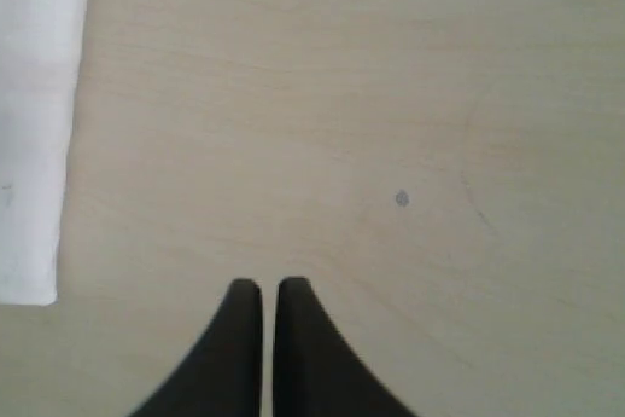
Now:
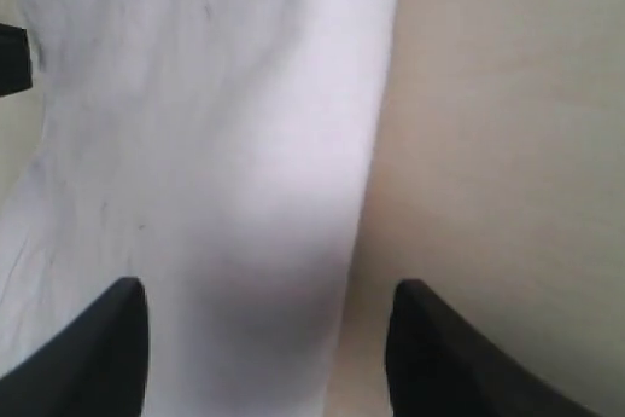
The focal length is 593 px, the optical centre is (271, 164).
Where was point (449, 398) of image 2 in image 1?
on the gripper
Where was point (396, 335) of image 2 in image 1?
on the gripper
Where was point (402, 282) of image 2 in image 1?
on the gripper
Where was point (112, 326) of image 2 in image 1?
on the gripper
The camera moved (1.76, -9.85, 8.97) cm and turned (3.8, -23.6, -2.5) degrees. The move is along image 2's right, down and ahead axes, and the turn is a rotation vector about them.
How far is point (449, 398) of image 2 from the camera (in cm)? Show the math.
Same point in image 1: it moves with the camera, so can't triangulate
Depth ~ 8.6 cm
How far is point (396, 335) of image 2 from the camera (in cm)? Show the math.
Same point in image 1: it moves with the camera, so can't triangulate
Depth ~ 11.1 cm
